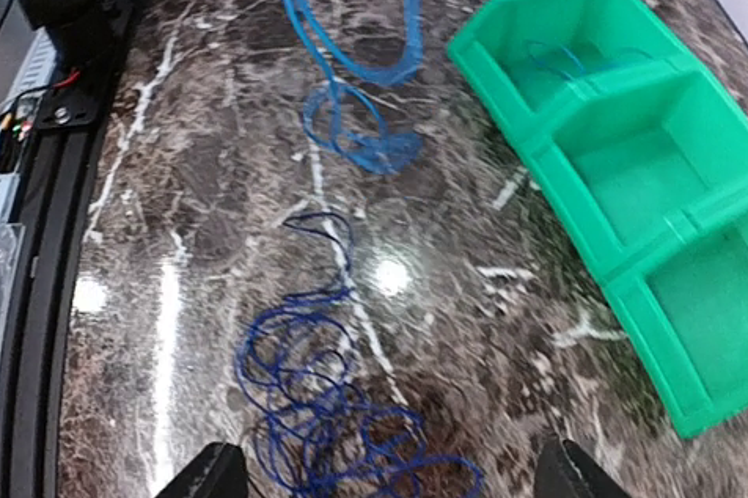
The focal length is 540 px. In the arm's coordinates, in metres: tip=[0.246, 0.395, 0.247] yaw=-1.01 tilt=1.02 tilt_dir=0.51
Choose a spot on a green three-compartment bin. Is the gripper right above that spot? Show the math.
Green three-compartment bin: at (723, 274)
Spot straight below the gripper: (363, 497)
Error right in the picture ≈ 0.286 m
Error up in the picture ≈ 0.147 m
Picture right, in the arm's axes = (cos(yaw), sin(yaw)) = (cos(-1.01), sin(-1.01)) = (0.532, -0.847)
Picture up, in the arm's axes = (-sin(yaw), cos(yaw)) = (0.847, 0.532)
Move = error right * picture right + error up * picture up = 0.286 * (0.532, -0.847) + 0.147 * (0.847, 0.532) = (0.277, -0.164) m
Target = tip + move = (0.246, 0.395) + (0.277, -0.164) = (0.523, 0.231) m
Distance to move = sqrt(0.277^2 + (-0.164)^2) = 0.322 m
Lined up (within 0.02 m)? 0.322 >= 0.02, so no
